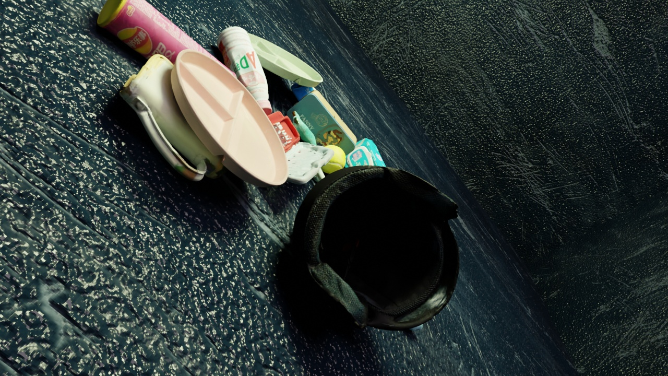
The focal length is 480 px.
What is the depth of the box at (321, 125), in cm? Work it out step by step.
Edge pixels: (299, 99), (349, 153)
True size ≈ 17.2 cm
Size in pixels = √((349 - 299)² + (153 - 99)²) = 74 px
Distance = focal length × true size / size in pixels = 480 × 17.2 / 74 = 111.6 cm
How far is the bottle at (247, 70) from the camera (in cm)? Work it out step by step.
Edge pixels: (229, 27), (267, 114)
True size ≈ 19.0 cm
Size in pixels = √((267 - 229)² + (114 - 27)²) = 95 px
Distance = focal length × true size / size in pixels = 480 × 19.0 / 95 = 96.0 cm
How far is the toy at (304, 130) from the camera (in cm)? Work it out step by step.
Edge pixels: (292, 112), (317, 144)
True size ≈ 9.0 cm
Size in pixels = √((317 - 292)² + (144 - 112)²) = 41 px
Distance = focal length × true size / size in pixels = 480 × 9.0 / 41 = 105.4 cm
